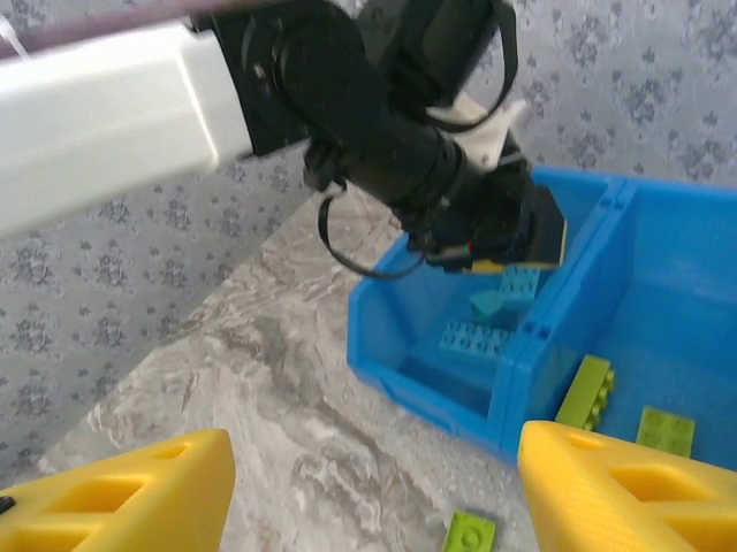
measured depth of point <708, 346> (millimetres) = 360
farthest of point <134, 431> and point <470, 148> = point <134, 431>
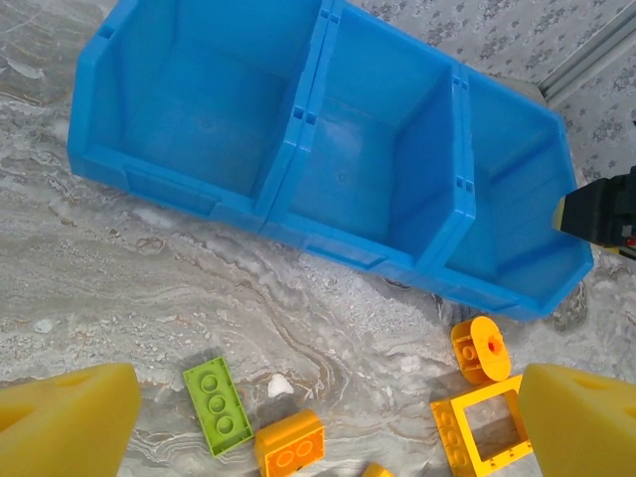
measured depth of point <578, 205> (millimetres) = 362
farthest of point <301, 416> and point <529, 335> = point <529, 335>
